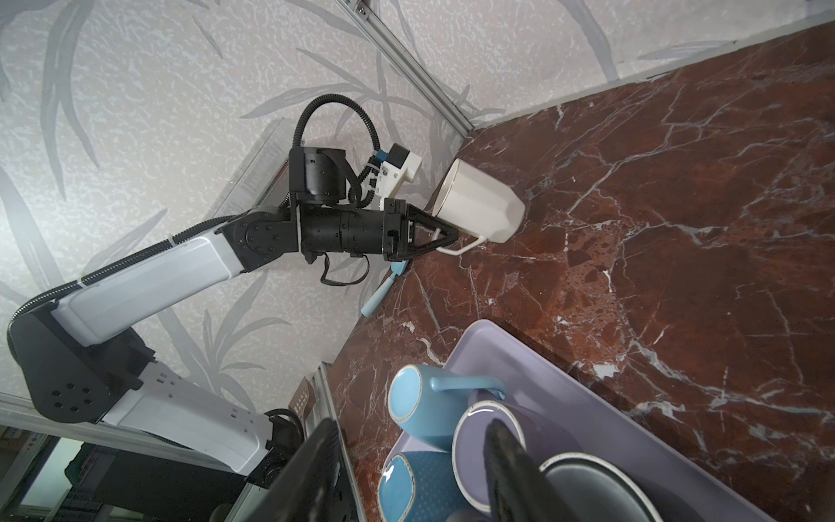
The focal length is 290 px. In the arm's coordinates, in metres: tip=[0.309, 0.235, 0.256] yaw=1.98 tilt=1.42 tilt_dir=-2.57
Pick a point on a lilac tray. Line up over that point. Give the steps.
Lilac tray: at (691, 497)
Where the gripper would land: (608, 514)
Gap right in the picture ≈ 0.025 m
Gap up in the picture ≈ 0.017 m
Picture right, in the arm's axes = (cos(yaw), sin(yaw)) = (cos(1.98), sin(1.98)) = (-0.398, 0.917)
Picture up, in the arm's axes = (-sin(yaw), cos(yaw)) = (-0.917, -0.398)
Move = gap right · picture right + gap up · picture up = 0.025 · (-0.398, 0.917) + 0.017 · (-0.917, -0.398) = (-0.026, 0.016) m
Goal = tip + move = (0.309, 0.235) + (-0.026, 0.016) = (0.283, 0.251) m
Distance to move = √((-0.026)² + 0.016²) = 0.031 m
Lined up to begin with (within 0.02 m)? 0.031 ≥ 0.02, so no
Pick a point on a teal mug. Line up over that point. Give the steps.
Teal mug: at (427, 392)
Where the gripper would land: (608, 514)
Gap right in the picture ≈ -0.126 m
Gap up in the picture ≈ 0.115 m
Picture right, in the arm's axes = (cos(yaw), sin(yaw)) = (cos(1.98), sin(1.98)) = (-0.398, 0.917)
Picture up, in the arm's axes = (-sin(yaw), cos(yaw)) = (-0.917, -0.398)
Move = gap right · picture right + gap up · picture up = -0.126 · (-0.398, 0.917) + 0.115 · (-0.917, -0.398) = (-0.055, -0.161) m
Goal = tip + move = (0.309, 0.235) + (-0.055, -0.161) = (0.254, 0.074) m
Distance to move = √((-0.055)² + (-0.161)²) = 0.170 m
Lined up to begin with (within 0.02 m)? 0.170 ≥ 0.02, so no
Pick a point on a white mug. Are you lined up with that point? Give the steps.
White mug: at (476, 203)
Where the gripper would land: (608, 514)
Gap right in the picture ≈ -0.001 m
Gap up in the picture ≈ 0.298 m
Picture right, in the arm's axes = (cos(yaw), sin(yaw)) = (cos(1.98), sin(1.98)) = (-0.398, 0.917)
Picture up, in the arm's axes = (-sin(yaw), cos(yaw)) = (-0.917, -0.398)
Move = gap right · picture right + gap up · picture up = -0.001 · (-0.398, 0.917) + 0.298 · (-0.917, -0.398) = (-0.273, -0.120) m
Goal = tip + move = (0.309, 0.235) + (-0.273, -0.120) = (0.036, 0.115) m
Distance to move = √((-0.273)² + (-0.120)²) = 0.298 m
Lined up (within 0.02 m)? 0.298 ≥ 0.02, so no
